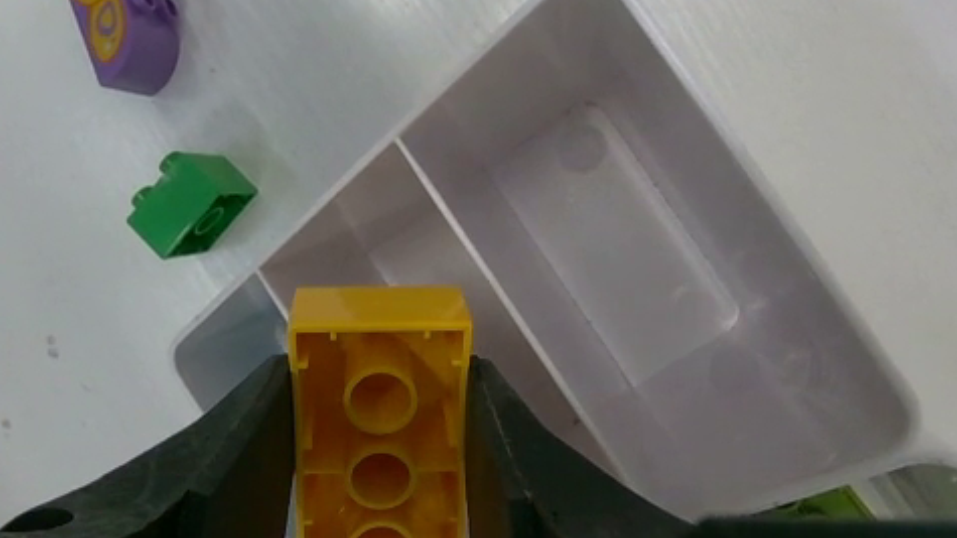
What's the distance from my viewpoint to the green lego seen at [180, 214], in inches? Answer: Approx. 10.2in.
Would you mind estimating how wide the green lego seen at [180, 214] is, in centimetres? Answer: Approx. 4.0cm.
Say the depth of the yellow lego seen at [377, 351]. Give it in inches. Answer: Approx. 5.4in.
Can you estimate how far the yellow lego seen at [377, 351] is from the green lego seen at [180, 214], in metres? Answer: Approx. 0.145m.
